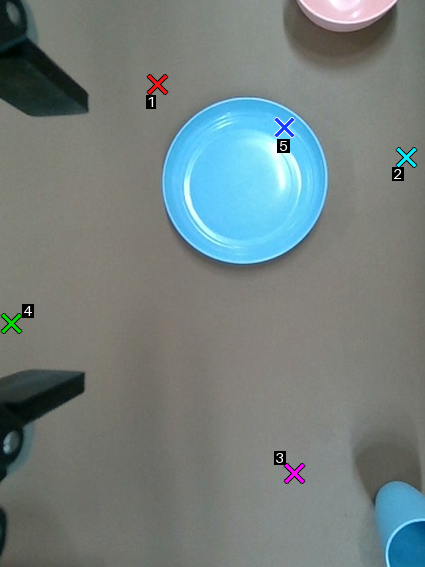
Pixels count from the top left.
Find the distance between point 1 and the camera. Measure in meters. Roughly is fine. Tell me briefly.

The depth of point 1 is 0.56 meters.

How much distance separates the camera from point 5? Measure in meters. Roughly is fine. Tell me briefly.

Point 5 is at a depth of 0.52 meters.

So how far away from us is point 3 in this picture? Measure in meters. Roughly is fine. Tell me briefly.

Measured from the camera, point 3 is 0.54 meters away.

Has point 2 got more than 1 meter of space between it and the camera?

Nope.

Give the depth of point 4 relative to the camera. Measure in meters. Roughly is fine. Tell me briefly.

Looking through the camera, point 4 is about 0.60 meters away.

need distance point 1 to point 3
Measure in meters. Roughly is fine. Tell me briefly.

From point 1 to point 3 it is 0.52 meters.

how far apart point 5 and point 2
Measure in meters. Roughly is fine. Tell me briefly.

Point 2 lies at a distance from point 5 of about 0.15 meters.

